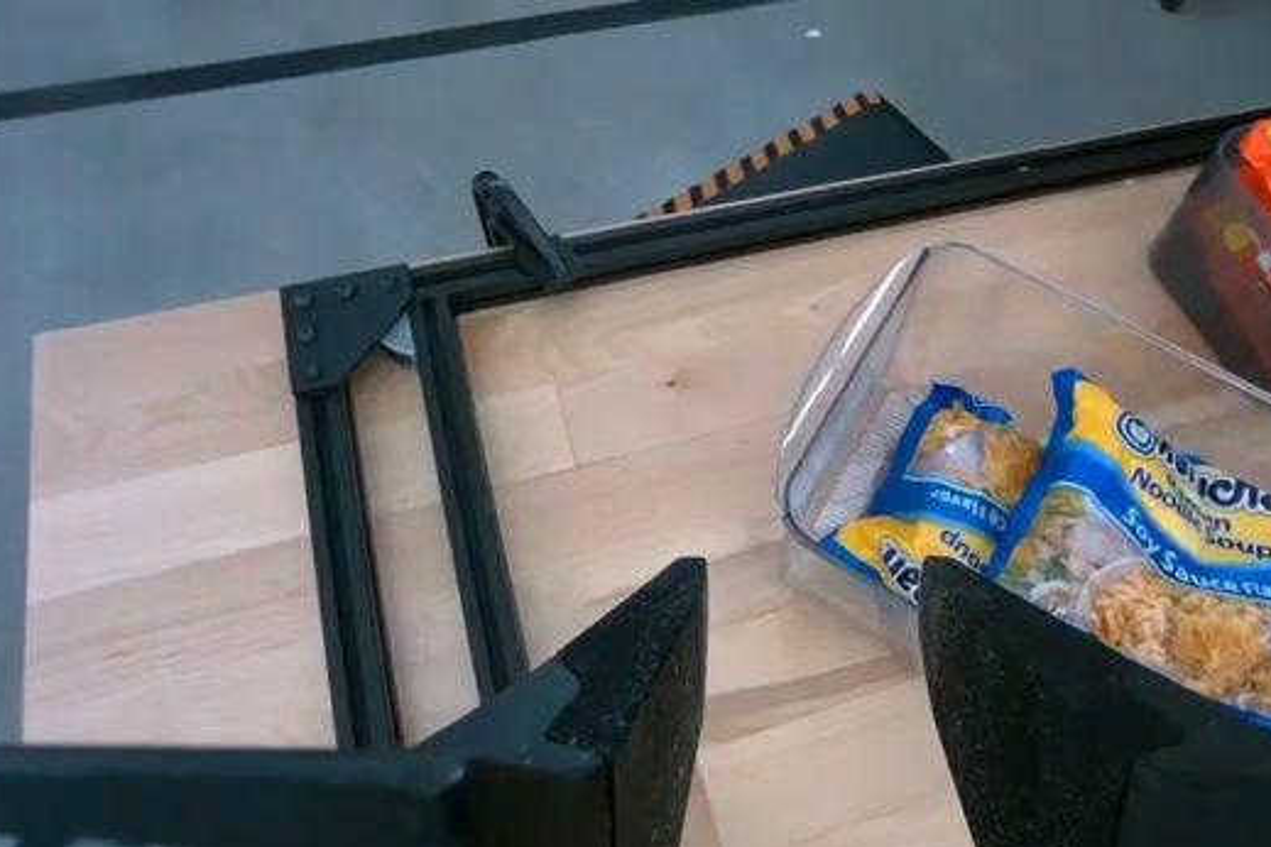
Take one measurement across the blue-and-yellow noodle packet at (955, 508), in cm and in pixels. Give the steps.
Physical size ≈ 6.0 cm
Edges: (889, 463), (998, 538)
Apparent size = √((998 - 889)² + (538 - 463)²) = 132 px
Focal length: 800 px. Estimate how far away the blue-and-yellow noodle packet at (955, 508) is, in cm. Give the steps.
Distance from the camera = focal length × physical size / apparent size = 800 × 6.0 / 132 = 36.4 cm
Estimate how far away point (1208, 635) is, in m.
0.303
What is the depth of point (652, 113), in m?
1.563
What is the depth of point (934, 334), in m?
0.433
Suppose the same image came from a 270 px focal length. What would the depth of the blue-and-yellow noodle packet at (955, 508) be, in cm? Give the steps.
Distance from the camera = focal length × physical size / apparent size = 270 × 6.0 / 132 = 12.3 cm
